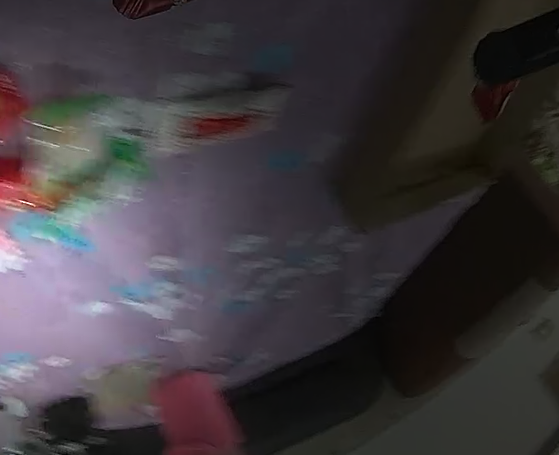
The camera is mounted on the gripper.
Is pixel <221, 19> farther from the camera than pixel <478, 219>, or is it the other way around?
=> Pixel <478, 219>.
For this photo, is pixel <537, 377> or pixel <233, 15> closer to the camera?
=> Pixel <233, 15>.
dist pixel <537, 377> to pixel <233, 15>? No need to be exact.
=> Approximately 259 cm.
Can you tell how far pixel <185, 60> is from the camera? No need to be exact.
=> Approximately 22 cm.
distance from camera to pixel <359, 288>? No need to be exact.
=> Approximately 66 cm.
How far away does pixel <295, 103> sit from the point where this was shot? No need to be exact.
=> Approximately 29 cm.
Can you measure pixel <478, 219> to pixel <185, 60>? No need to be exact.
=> Approximately 148 cm.
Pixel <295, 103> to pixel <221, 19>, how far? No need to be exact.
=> Approximately 9 cm.
